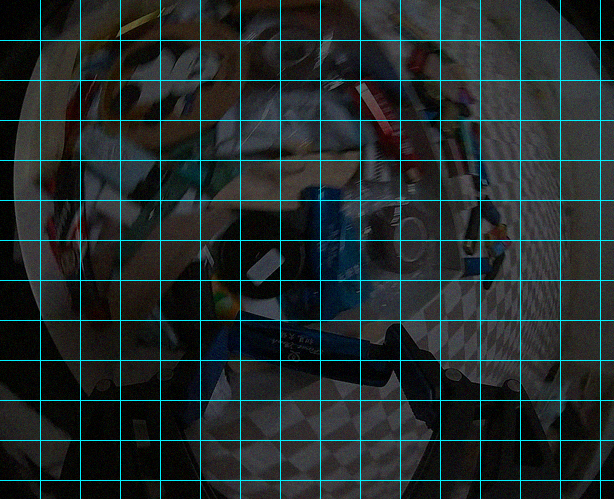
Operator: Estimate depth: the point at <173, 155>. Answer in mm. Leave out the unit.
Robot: 104
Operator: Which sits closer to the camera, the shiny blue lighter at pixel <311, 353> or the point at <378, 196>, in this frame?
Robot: shiny blue lighter at pixel <311, 353>
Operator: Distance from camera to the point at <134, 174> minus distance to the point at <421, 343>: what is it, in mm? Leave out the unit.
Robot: -138
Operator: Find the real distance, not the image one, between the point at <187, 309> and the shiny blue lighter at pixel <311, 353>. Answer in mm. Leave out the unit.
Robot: 71
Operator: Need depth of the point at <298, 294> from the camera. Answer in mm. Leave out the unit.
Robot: 148
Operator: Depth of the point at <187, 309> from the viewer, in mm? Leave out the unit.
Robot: 117
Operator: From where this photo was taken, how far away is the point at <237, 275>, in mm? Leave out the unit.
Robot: 125
